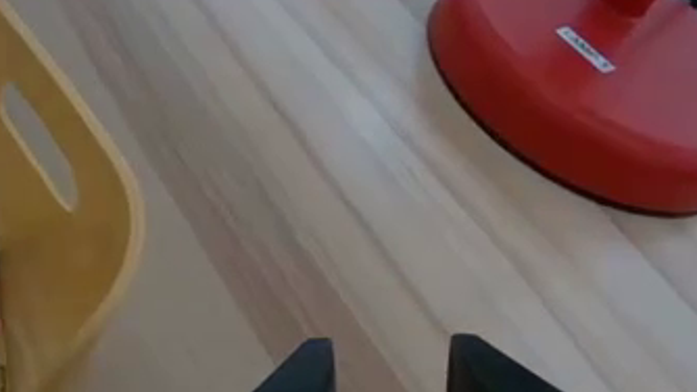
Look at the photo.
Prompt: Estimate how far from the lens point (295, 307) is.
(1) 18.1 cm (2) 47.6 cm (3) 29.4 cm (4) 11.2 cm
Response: 1

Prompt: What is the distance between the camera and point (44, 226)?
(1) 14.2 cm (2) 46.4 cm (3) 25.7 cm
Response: 1

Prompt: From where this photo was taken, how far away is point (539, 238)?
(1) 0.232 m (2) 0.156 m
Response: 1

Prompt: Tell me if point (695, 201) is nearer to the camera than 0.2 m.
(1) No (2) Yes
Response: 1

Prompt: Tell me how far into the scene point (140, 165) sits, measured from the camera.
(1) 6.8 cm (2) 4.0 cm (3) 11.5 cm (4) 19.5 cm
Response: 4

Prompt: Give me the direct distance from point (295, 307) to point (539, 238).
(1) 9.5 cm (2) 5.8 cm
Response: 1

